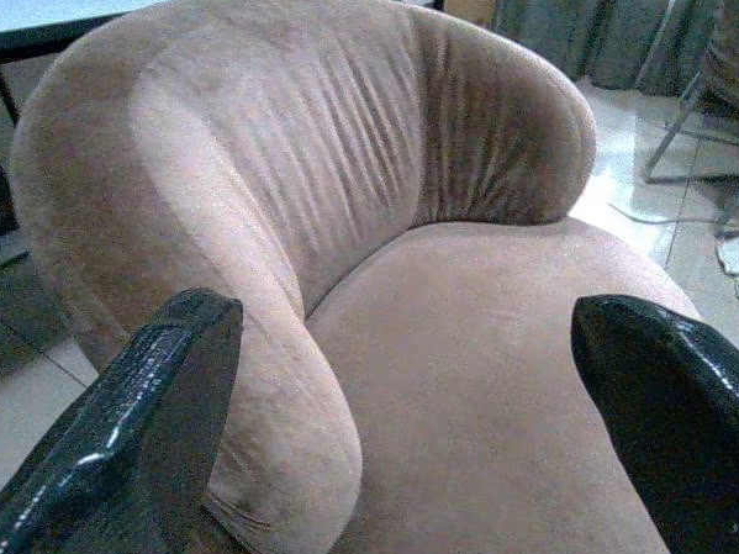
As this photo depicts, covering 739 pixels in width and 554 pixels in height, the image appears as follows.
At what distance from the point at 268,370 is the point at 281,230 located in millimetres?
242

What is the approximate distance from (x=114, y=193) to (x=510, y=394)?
1.370 ft

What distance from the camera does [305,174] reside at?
605 mm

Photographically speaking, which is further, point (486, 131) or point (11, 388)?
point (11, 388)

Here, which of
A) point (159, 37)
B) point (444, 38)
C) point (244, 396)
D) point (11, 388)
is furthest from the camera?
point (11, 388)

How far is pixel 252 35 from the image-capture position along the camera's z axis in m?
0.58

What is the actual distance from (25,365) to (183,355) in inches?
51.30

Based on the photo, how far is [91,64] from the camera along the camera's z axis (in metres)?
0.44

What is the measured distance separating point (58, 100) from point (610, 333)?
0.47 m

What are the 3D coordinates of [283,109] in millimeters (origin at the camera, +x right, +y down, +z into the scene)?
(-102, -198, 585)

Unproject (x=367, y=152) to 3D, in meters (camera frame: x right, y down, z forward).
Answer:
(-0.004, -0.175, 0.698)

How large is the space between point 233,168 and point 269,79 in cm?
14.1

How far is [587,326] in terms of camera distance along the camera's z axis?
10.0 cm

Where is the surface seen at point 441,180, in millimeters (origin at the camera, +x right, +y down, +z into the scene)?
(115, -155, 802)

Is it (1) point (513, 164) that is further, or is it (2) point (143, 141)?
(1) point (513, 164)

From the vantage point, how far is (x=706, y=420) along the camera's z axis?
2.62 inches

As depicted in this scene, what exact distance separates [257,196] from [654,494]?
1.623 ft

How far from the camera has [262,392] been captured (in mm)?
350

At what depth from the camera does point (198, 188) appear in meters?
0.41

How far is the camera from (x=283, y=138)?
0.58 m

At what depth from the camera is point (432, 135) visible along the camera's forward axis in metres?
0.77

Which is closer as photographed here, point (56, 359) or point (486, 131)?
point (486, 131)

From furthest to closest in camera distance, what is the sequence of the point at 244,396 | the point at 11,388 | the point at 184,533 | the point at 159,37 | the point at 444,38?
the point at 11,388, the point at 444,38, the point at 159,37, the point at 244,396, the point at 184,533
